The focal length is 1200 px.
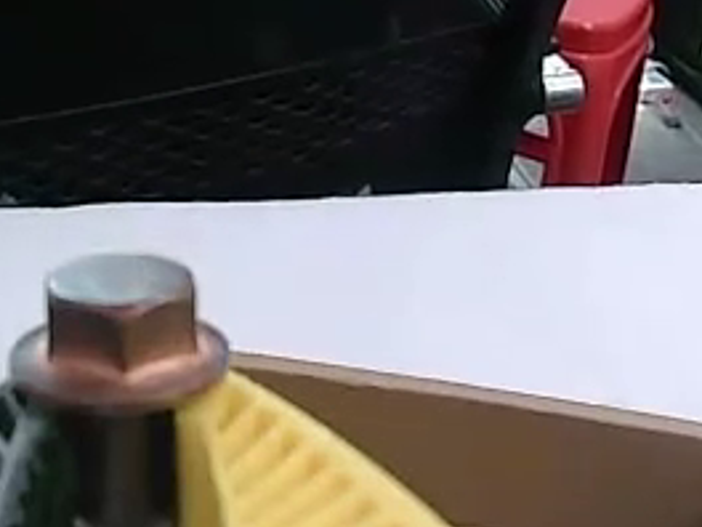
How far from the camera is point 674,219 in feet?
1.77

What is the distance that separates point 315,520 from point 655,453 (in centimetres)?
23.1

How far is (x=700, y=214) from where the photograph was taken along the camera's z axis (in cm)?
55.2

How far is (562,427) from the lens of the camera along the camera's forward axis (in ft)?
1.04

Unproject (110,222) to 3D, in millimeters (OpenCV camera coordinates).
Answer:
(-86, -14, 427)

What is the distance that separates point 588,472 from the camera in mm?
325

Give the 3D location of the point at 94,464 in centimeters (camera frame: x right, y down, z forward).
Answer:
(-2.5, 2.0, 11.9)

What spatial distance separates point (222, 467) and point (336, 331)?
298 millimetres

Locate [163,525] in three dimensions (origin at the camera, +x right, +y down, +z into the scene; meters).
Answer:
(-0.019, 0.027, 0.124)

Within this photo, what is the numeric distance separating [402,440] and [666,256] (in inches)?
8.88

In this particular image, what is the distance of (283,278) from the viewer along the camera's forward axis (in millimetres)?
427

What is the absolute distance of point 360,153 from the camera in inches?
28.62

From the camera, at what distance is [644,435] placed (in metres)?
0.32

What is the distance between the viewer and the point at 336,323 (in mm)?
414

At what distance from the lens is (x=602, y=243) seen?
0.51 m

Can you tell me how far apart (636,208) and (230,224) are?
0.623ft

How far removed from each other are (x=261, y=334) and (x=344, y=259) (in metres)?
0.06
